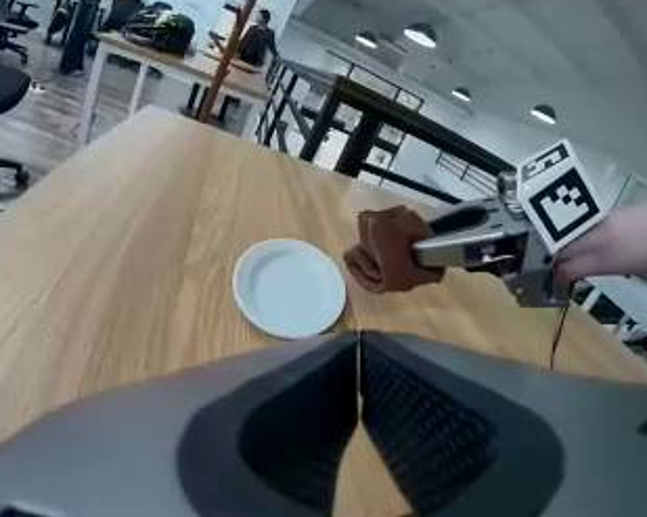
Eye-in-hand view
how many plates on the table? one
how much behind the surface at (555, 289) is the surface at (591, 63)
Report lengths in cm. Tell me briefly. Around 282.4 cm, I think.
please estimate depth for the plate located at (289, 287)
Report lengths in cm. Tell me briefly. Close to 37.0 cm.
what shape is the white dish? It's round.
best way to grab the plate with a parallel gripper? pinch it by the rim
Which one is farther, camera-wise: the surface at (243, 170) or the surface at (172, 218)? Answer in a sentence. It would be the surface at (243, 170).
Compute the depth of the surface at (95, 352) in camera coordinates. Report lengths in cm. Tell me briefly. Around 21.1 cm.
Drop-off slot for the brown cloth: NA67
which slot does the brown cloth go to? NA67
